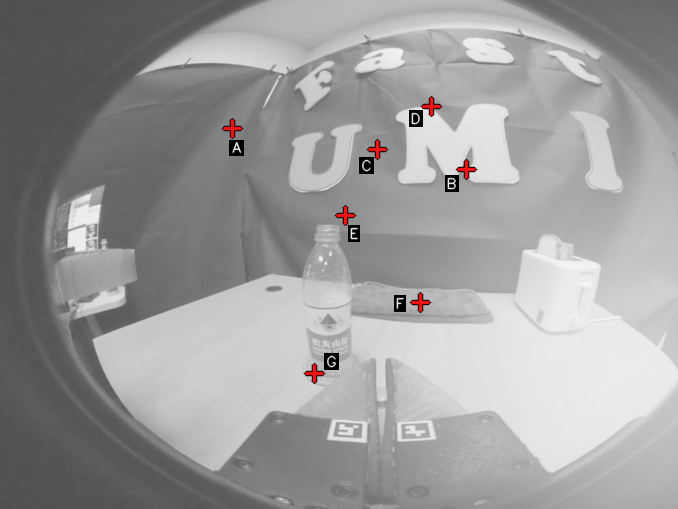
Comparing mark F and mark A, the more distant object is mark A.
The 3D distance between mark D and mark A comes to 0.93 metres.
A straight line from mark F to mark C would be 0.55 metres long.
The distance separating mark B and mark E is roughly 0.41 metres.
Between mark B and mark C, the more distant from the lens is mark C.
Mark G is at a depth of 0.29 metres.
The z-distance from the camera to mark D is 0.56 metres.
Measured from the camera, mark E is 0.73 metres away.
